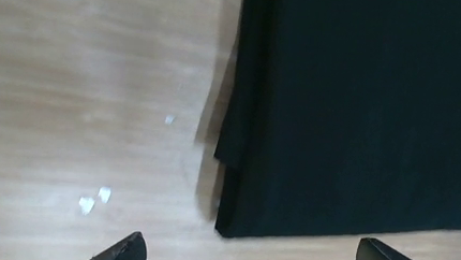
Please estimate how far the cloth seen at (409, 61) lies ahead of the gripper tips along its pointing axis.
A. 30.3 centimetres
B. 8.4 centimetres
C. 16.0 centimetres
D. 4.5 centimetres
C

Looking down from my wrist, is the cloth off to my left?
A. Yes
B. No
B

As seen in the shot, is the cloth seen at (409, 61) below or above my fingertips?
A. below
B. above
B

